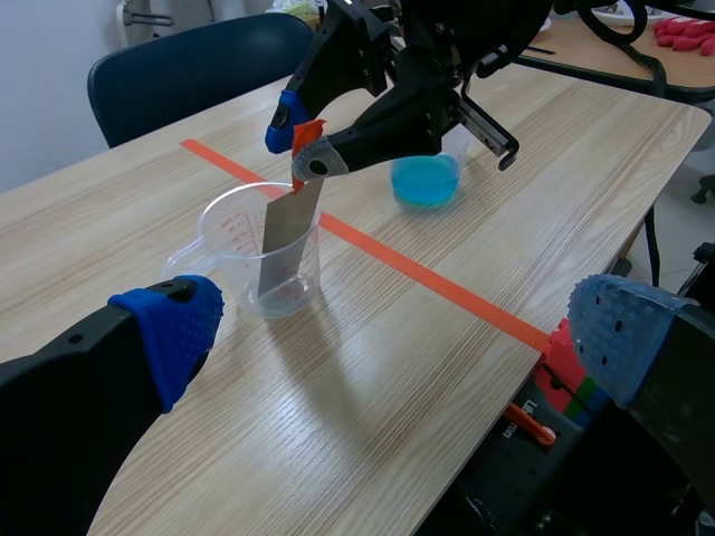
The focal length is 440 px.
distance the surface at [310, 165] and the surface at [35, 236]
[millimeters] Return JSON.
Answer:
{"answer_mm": 408}
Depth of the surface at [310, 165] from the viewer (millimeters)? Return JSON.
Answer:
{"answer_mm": 234}
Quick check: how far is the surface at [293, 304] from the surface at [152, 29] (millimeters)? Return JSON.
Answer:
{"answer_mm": 2339}
